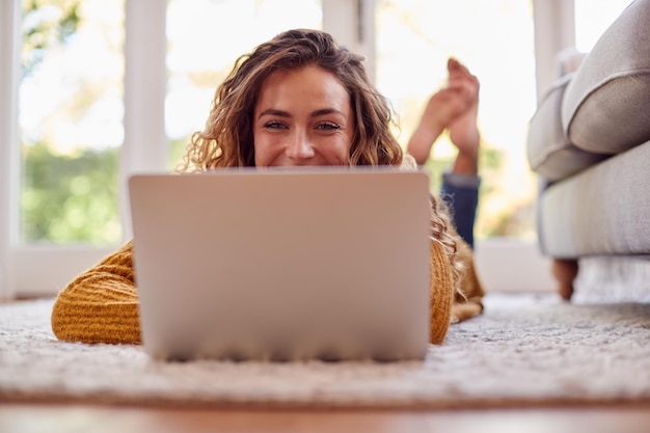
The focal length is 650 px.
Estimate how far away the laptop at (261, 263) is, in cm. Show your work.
Edge pixels: (134, 263), (429, 263)
Physical span: about 29.0 cm
Span in the image = 429 - 134 = 295 px
Distance = focal length * physical span / span in the image = 650 * 29.0 / 295 = 63.9 cm
